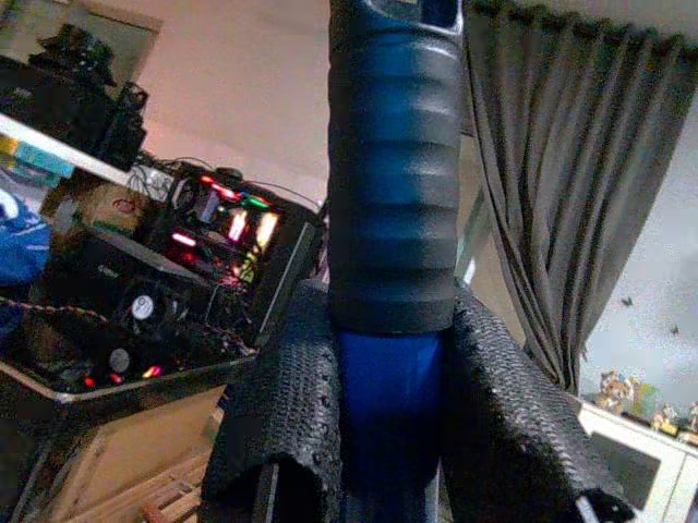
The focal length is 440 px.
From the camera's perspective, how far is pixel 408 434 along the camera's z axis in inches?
2.83

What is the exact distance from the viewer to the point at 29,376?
62.4 centimetres

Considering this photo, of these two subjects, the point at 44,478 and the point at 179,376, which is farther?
the point at 179,376

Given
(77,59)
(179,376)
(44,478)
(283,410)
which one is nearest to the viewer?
(283,410)

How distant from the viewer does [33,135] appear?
0.98m

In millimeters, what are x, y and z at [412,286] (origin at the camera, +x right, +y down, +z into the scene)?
(10, 4, 67)

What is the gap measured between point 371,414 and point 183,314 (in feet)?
3.79

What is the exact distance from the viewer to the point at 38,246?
35.91 inches

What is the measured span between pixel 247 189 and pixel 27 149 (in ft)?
1.65

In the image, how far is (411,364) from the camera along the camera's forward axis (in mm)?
69

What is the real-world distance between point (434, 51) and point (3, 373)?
0.77 m

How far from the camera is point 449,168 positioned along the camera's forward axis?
7.0cm

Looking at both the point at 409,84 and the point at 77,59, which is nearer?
the point at 409,84

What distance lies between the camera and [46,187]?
3.592 feet

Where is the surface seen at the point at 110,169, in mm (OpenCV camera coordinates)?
(-646, -237, 1190)

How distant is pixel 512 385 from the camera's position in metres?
0.06

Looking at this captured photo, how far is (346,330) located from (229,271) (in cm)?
126.6

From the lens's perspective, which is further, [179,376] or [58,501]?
[179,376]

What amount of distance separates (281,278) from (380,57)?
1.10 m

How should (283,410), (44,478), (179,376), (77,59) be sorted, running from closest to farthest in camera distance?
(283,410)
(44,478)
(179,376)
(77,59)

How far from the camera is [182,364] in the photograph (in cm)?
94.6

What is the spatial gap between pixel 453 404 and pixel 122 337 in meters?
0.98

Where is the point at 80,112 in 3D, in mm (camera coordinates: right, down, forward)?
(-679, -364, 1108)
